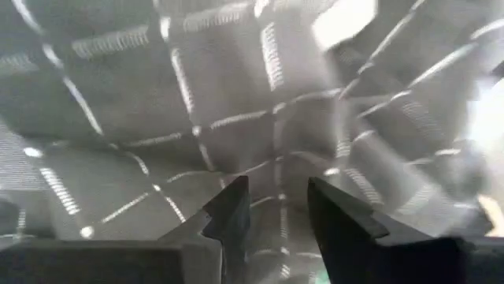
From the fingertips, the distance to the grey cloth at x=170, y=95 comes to 58 mm.
